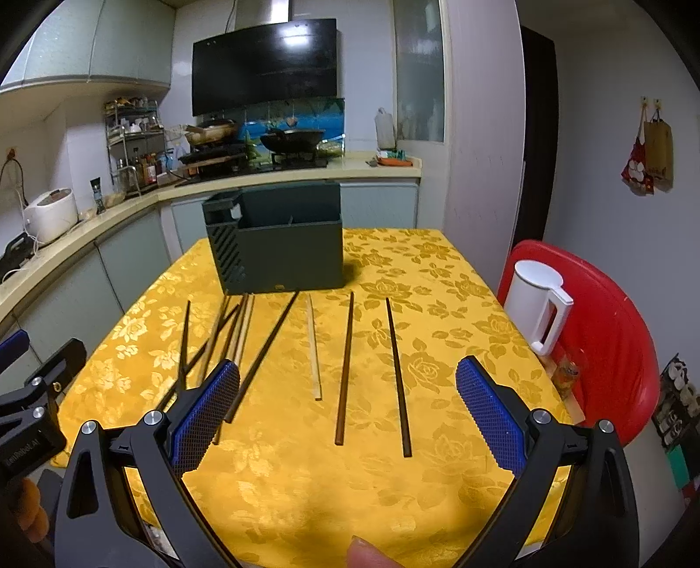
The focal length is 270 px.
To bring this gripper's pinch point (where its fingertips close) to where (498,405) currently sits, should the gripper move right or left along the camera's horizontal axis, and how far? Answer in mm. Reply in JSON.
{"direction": "right", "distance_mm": 48}

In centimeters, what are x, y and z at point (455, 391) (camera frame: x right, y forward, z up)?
(11.5, 25.5, -11.1)

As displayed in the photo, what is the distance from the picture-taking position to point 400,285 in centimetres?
44.2

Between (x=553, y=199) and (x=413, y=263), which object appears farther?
(x=553, y=199)

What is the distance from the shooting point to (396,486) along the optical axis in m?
0.172

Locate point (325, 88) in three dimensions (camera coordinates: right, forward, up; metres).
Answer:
(-0.114, 1.144, 1.052)

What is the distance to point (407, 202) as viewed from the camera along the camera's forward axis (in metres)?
1.080

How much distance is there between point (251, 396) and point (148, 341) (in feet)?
0.691

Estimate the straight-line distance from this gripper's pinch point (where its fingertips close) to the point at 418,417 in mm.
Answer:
153

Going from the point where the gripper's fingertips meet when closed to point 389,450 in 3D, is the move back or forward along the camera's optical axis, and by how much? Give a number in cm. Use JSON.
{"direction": "forward", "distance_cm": 7.5}

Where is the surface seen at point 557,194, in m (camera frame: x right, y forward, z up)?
(1.639, 1.536, 0.722)

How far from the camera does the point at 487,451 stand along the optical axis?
0.621 feet

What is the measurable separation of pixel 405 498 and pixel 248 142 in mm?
1716

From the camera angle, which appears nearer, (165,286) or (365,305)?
(365,305)

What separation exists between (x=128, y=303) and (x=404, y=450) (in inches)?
43.14

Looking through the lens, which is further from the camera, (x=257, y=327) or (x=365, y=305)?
(x=365, y=305)

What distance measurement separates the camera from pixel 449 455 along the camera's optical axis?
0.192 metres

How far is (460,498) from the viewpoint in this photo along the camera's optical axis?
0.506 ft

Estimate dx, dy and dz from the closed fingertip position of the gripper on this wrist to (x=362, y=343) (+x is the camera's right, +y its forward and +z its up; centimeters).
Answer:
(1.8, 19.9, -3.3)

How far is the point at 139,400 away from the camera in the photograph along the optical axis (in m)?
0.229

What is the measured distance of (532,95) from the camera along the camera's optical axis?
3.785ft

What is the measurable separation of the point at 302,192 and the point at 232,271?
0.166 metres

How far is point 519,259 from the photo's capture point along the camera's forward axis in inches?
26.60

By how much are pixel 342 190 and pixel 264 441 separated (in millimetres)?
989

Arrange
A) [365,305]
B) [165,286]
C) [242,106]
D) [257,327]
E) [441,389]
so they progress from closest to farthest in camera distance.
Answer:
[441,389]
[257,327]
[365,305]
[165,286]
[242,106]

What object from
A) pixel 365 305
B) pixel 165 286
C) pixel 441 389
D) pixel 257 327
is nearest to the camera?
pixel 441 389

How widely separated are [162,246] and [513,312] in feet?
4.612
